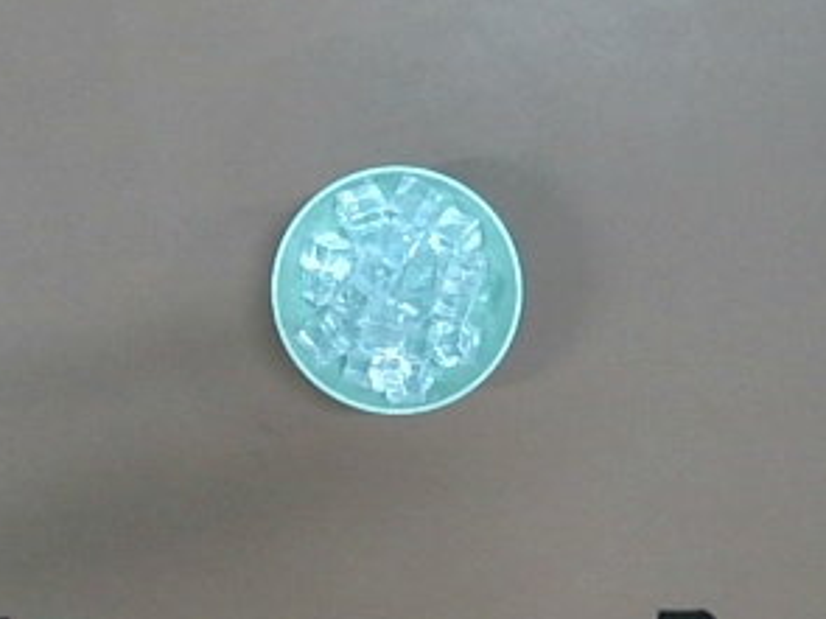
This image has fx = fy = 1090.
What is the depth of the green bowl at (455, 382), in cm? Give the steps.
True span ≈ 13.3 cm
Edge pixels: (273, 289), (522, 289)
Span in pixels = 522 - 273 = 249 px
Depth = focal length × true span / span in pixels = 1090 × 13.3 / 249 = 58.2 cm
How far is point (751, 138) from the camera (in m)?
0.617
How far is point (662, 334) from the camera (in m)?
0.630
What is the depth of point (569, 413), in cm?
63.7
